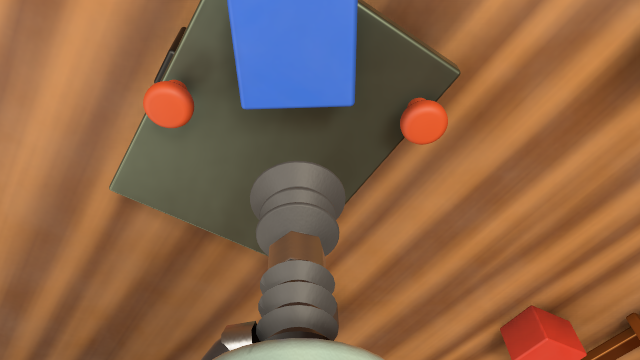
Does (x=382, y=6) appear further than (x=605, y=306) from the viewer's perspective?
No

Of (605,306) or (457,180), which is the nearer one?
(457,180)

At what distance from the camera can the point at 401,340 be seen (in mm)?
440

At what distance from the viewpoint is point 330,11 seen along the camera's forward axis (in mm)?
176

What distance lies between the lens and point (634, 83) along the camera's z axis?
285 millimetres

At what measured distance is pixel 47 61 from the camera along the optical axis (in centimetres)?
26.4

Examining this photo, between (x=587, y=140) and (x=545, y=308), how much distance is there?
17.7 cm

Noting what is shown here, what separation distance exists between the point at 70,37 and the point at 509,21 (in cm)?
23.8

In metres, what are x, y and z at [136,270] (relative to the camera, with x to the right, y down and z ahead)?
(-0.143, 0.070, 0.370)

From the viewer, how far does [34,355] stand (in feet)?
1.427

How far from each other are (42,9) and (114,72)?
0.148ft

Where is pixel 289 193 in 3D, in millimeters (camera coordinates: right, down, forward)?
(-7, 3, 113)

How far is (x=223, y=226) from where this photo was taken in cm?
28.4

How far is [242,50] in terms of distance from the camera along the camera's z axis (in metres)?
0.184

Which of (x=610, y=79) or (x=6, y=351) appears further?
(x=6, y=351)

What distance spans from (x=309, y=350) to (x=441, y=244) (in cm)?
31.2

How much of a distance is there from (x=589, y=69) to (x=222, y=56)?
0.211 m

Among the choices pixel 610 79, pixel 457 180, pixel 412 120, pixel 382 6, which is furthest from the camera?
pixel 457 180

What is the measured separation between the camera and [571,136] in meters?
0.307

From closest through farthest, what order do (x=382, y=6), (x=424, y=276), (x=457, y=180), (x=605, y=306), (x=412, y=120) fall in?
(x=412, y=120) < (x=382, y=6) < (x=457, y=180) < (x=424, y=276) < (x=605, y=306)

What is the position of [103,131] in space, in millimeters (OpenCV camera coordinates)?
(-133, -30, 293)

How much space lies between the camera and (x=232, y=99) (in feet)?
0.765

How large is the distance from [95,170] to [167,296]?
0.430 feet
